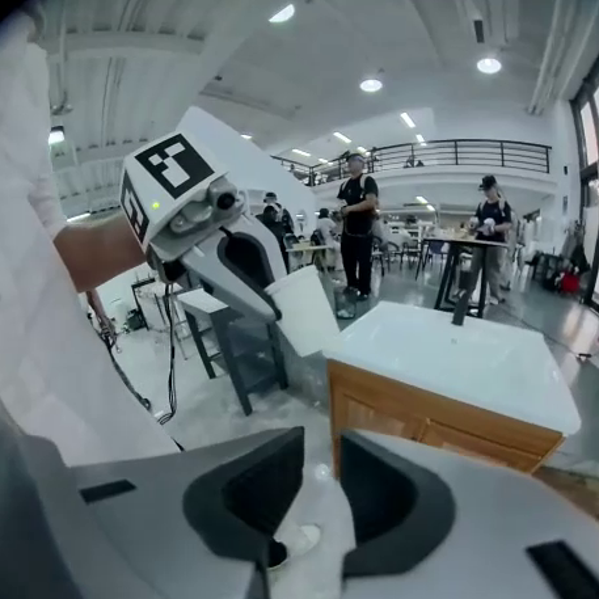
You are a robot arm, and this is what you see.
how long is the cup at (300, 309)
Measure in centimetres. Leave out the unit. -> 8.5
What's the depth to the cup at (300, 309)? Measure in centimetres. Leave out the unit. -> 19.6
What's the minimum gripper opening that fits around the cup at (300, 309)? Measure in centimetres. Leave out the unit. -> 5.8
